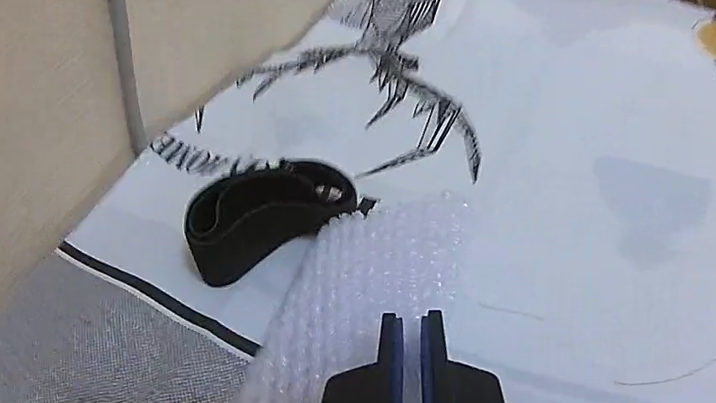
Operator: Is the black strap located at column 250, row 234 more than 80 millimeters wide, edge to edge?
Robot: no
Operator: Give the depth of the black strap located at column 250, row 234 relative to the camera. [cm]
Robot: It's about 18 centimeters away.
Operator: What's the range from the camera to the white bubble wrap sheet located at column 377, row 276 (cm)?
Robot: It's roughly 18 centimeters from the lens.
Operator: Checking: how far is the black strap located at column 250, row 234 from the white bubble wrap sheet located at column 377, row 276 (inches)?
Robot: Around 2 inches, point to point.
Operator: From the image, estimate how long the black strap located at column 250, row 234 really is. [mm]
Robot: Roughly 60 millimeters.
